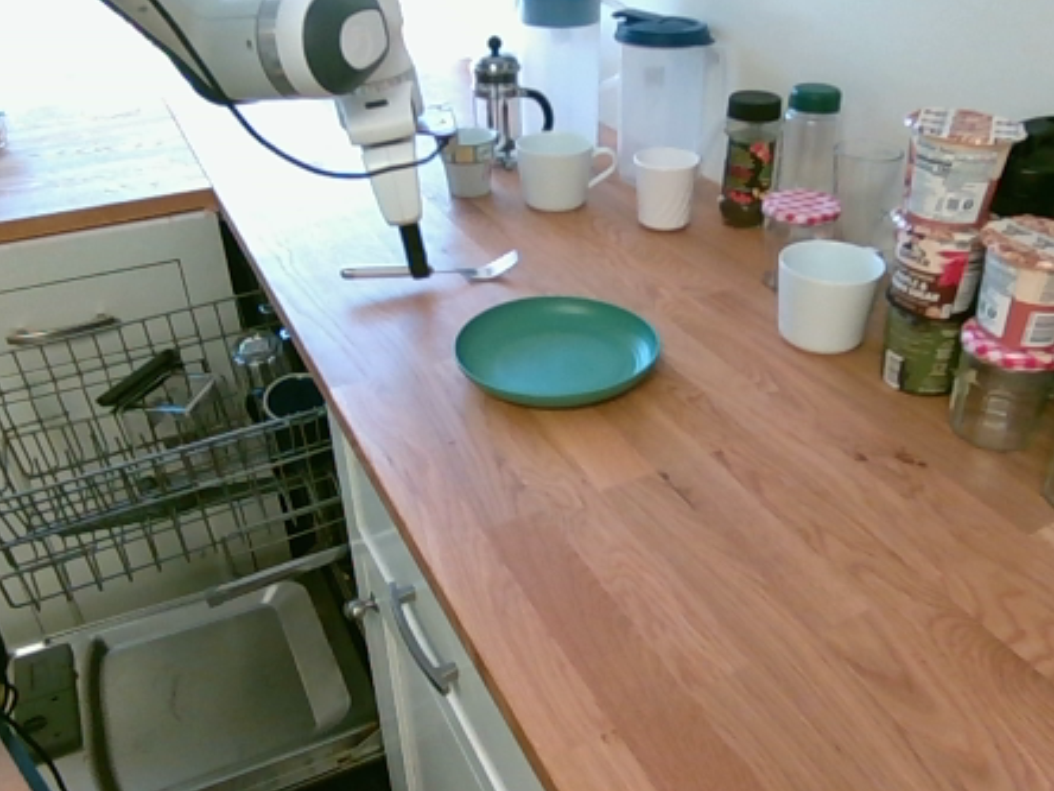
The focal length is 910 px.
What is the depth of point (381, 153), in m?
0.857
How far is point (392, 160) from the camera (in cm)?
85.7
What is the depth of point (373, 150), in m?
0.858
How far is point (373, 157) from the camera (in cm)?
85.6
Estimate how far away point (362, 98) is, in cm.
86.9
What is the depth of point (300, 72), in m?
0.769
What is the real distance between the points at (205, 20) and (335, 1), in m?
0.118
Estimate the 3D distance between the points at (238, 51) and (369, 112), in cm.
12.6
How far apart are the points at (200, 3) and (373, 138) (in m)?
0.178
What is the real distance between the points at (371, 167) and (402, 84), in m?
0.092
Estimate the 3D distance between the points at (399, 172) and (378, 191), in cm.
2.7
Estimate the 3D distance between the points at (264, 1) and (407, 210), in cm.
21.3
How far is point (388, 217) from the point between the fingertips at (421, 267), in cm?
14.6
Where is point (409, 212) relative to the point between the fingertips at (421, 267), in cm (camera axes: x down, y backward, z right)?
-3.2, 14.2, 1.3
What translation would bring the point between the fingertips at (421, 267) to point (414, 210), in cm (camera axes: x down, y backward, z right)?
-3.4, 14.2, 1.8
